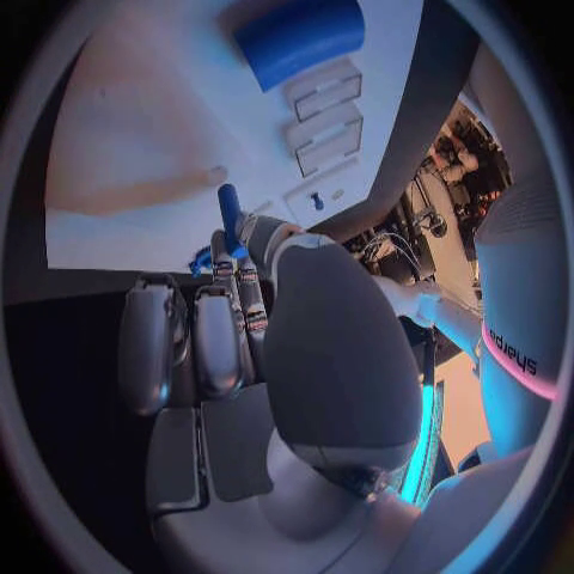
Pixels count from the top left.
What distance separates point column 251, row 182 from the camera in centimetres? 16.2 cm
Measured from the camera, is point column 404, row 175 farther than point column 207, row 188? yep
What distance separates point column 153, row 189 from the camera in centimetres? 10.6 cm
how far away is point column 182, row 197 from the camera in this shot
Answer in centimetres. 13.4 cm
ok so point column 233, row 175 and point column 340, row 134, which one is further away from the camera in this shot point column 233, row 175
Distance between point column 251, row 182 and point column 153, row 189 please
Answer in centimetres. 10.0 cm
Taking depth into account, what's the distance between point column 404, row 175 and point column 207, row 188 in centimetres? 38.4 cm
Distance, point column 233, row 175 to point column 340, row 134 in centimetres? 10.7 cm
